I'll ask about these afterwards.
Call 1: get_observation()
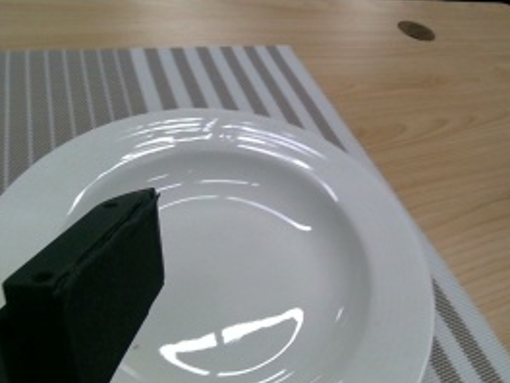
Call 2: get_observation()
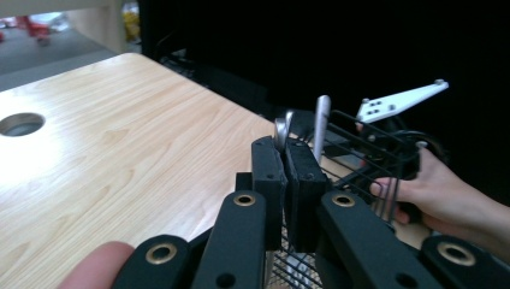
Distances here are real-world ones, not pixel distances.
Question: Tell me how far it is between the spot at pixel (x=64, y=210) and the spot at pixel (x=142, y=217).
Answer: 8 cm

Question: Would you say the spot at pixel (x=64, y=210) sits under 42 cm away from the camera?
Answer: Yes

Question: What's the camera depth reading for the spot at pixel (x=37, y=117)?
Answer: Roughly 35 cm from the viewpoint.

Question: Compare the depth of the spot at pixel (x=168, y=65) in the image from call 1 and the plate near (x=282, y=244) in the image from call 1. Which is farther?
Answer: The spot at pixel (x=168, y=65) in the image from call 1, I'd say.

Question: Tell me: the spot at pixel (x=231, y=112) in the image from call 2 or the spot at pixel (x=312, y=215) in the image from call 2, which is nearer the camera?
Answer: It's the spot at pixel (x=312, y=215) in the image from call 2.

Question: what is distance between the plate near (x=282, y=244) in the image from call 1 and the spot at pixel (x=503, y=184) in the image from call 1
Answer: The distance is about 20 cm.

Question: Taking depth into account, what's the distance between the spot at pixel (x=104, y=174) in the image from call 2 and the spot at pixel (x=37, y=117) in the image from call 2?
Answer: Around 15 cm.

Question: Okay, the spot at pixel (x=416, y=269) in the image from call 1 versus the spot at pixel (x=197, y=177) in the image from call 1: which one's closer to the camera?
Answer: The spot at pixel (x=416, y=269) in the image from call 1 is in front.

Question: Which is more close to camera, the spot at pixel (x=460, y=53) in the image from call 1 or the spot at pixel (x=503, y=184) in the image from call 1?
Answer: The spot at pixel (x=503, y=184) in the image from call 1 is in front.

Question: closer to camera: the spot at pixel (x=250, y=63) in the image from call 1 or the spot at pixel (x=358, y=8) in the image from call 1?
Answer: The spot at pixel (x=250, y=63) in the image from call 1, by the look of it.

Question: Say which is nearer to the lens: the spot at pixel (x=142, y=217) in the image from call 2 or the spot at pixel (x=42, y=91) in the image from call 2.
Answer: It's the spot at pixel (x=142, y=217) in the image from call 2.

